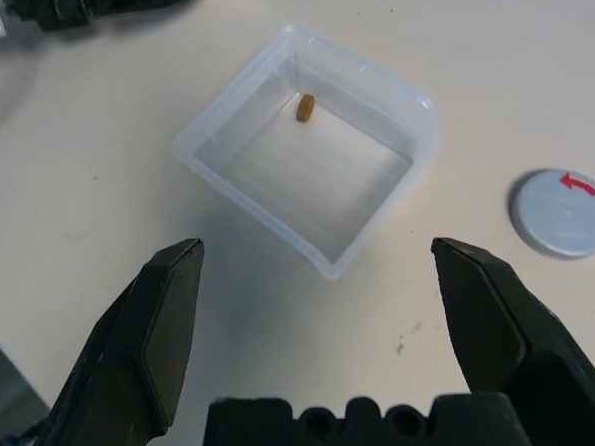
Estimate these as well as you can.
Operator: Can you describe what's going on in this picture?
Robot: A robot gripper with two dark fingers is held open above a pale, slightly marked surface. In front of it is a translucent plastic box with a small brown item in it, and a round grey lid is off to the right. Part of a black object shows at the top left.
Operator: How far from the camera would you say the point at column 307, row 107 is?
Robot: 24.6 centimetres
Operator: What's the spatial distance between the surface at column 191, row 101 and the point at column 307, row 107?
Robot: 8.1 centimetres
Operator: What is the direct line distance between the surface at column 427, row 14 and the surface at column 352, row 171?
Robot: 13.6 centimetres
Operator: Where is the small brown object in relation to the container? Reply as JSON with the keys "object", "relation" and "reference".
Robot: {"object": "small brown object", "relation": "in", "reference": "clear plastic container"}
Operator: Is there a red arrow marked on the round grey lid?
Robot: Yes, there is.
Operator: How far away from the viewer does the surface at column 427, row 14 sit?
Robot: 27.8 centimetres
